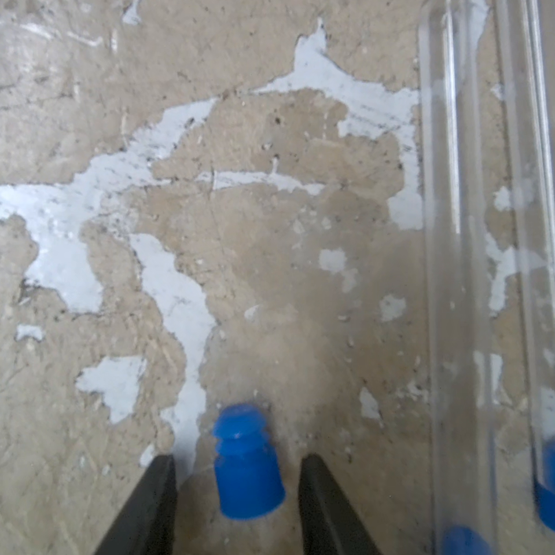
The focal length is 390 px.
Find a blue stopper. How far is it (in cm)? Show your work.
Position in the image: (247, 467)
Edge pixels: (214, 467), (276, 456)
Span in the image = sqrt((276 - 214)^2 + (467 - 456)^2) = 63 px
Physical span ≈ 1.5 cm
Depth = focal length * physical span / span in the image = 390 * 1.5 / 63 = 9.3 cm
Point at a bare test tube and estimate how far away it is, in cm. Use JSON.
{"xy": [463, 474], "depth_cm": 11.4}
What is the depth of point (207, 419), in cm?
10.3
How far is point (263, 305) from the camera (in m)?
0.10
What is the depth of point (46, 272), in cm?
9.7
